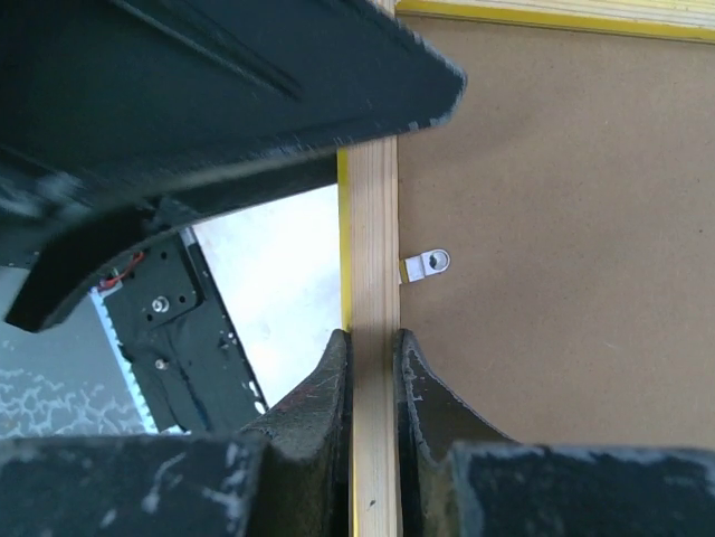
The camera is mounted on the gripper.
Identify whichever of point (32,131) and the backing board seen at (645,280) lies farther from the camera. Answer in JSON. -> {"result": "backing board seen at (645,280)"}
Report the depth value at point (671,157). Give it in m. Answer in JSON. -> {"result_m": 0.170}
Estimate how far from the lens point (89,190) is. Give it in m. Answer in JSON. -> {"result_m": 0.081}
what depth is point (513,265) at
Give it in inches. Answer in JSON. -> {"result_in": 6.6}
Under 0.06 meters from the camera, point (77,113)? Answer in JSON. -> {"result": false}
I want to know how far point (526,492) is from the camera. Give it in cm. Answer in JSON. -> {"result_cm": 3.0}
